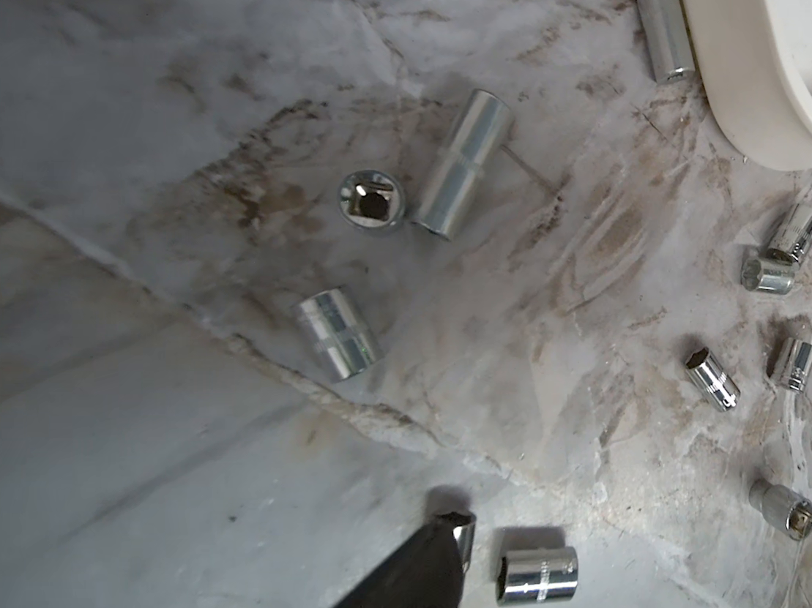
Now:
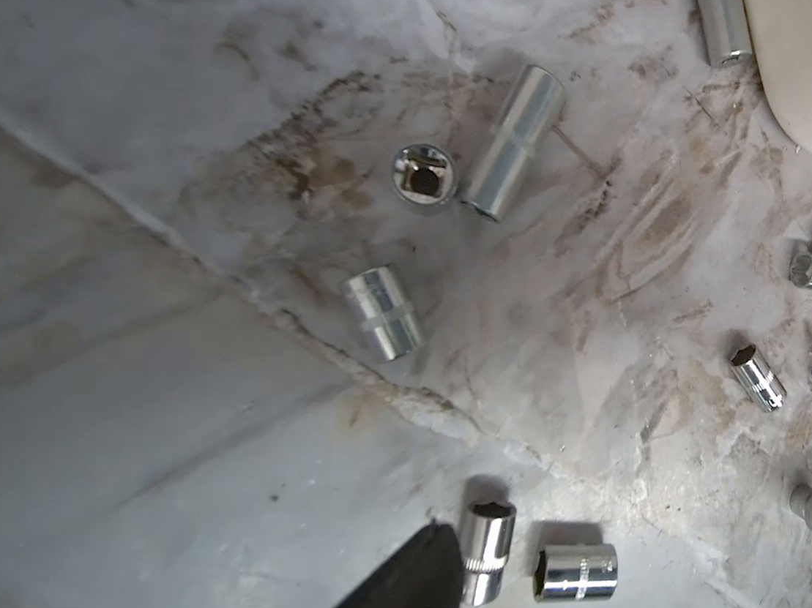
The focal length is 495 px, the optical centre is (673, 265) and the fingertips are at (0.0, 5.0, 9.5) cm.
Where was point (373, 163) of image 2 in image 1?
[323, 187]
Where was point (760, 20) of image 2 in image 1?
[701, 38]
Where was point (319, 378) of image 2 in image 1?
[274, 400]
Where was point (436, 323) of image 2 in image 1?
[391, 340]
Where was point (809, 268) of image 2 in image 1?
[759, 272]
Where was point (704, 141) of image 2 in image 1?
[653, 154]
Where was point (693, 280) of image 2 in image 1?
[647, 288]
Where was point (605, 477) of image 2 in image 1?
[566, 482]
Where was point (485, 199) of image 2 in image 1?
[435, 219]
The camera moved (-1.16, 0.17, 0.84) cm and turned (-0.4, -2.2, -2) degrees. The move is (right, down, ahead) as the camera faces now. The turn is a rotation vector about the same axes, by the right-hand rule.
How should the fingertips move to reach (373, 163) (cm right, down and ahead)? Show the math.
Same point in image 1: (323, 187)
Lens distortion: small
Without the rotation = (323, 187) rotated by (0.4, 2.2, 2) degrees = (353, 174)
Parallax in x = 353 - 373 = -20 px
Pixels from centre = 353 - 673 = -320 px
Depth = (focal length · move right - pixels from centre · move ahead) / parallax = (495 · (-1.16) - (-320) · 0.84) / (-20) = (-574.2 - (-268.8)) / (-20) = -305.4 / (-20) = 15.3 cm
Right of the camera = (x - centre x) · depth / focal length = (373 - 673) · 15.3 / 495 = -9.3 cm
Down from the camera = (y - centre y) · depth / focal length = (163 - 265) · 15.3 / 495 = -3.2 cm
Offset = (right, down, depth) - fingertips = (-9.3, -3.2, 15.3) - (0.0, 5.0, 9.5) = (-9.3, -8.2, 5.8) cm
Between the fingers? no
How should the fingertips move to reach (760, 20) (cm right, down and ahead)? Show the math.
Same point in image 1: (701, 38)
Lens distortion: small
Without the rotation = (701, 38) rotated by (0.4, 2.2, 2) degrees = (728, 35)
Parallax in x = 728 - 760 = -32 px
Pixels from centre = 728 - 673 = 55 px
Depth = (focal length · move right - pixels from centre · move ahead) / parallax = (495 · (-1.16) - 55 · 0.84) / (-32) = (-574.2 - 46.2) / (-32) = -620.4 / (-32) = 19.4 cm
Right of the camera ≈ 3.4 cm
Down from the camera ≈ -9.0 cm
Offset = (right, down, depth) - fingertips = (3.4, -9.0, 19.4) - (0.0, 5.0, 9.5) = (3.4, -14.0, 9.9) cm
Between the fingers? no
